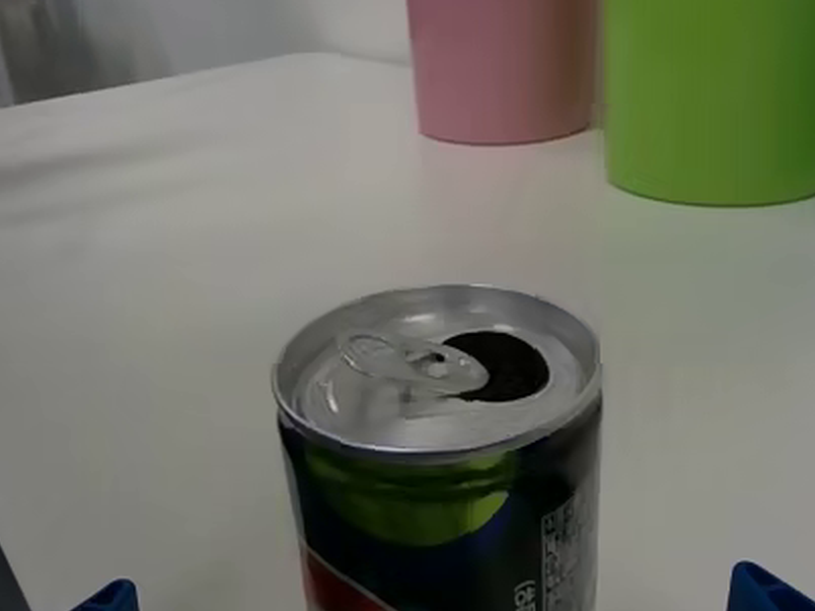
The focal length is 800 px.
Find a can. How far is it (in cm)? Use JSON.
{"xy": [451, 587], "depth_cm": 11.7}
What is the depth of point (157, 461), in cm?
28.4
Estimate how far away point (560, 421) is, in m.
0.11
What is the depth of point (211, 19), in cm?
130.4
